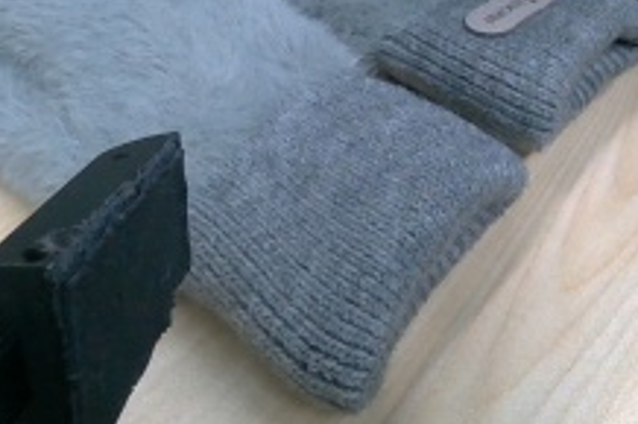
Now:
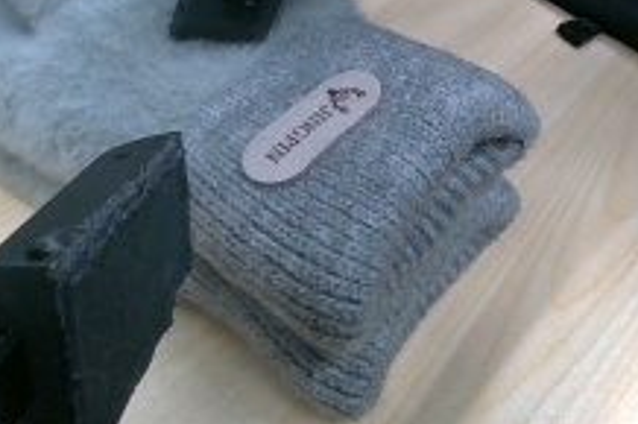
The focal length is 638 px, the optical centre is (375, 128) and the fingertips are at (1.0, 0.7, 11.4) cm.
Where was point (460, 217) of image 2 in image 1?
[466, 193]
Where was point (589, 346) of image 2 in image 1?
[601, 329]
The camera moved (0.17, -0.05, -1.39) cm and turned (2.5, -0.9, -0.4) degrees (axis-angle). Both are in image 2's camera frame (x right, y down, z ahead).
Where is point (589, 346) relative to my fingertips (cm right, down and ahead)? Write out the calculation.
Same point in image 1: (601, 329)
Lens distortion: small
Corrected for the turn = (601, 329) rotated by (-2.5, 0.9, 0.4) degrees = (614, 363)
Parallax in x = 614 - 589 = 25 px
Pixels from centre = 614 - 375 = 239 px
Depth = (focal length * move right - pixels from centre * move ahead) / parallax = (638 * 0.17 - 239 * (-1.39)) / 25 = (108.46 - (-332.21)) / 25 = 440.67 / 25 = 17.6 cm
Right of the camera = (x - centre x) * depth / focal length = (589 - 375) * 17.6 / 638 = 5.9 cm
Down from the camera = (y - centre y) * depth / focal length = (346 - 128) * 17.6 / 638 = 6.0 cm
Offset = (right, down, depth) - fingertips = (5.9, 6.0, 17.6) - (1.0, 0.7, 11.4) = (4.9, 5.3, 6.2) cm
Is that point where the fingertips would close? no
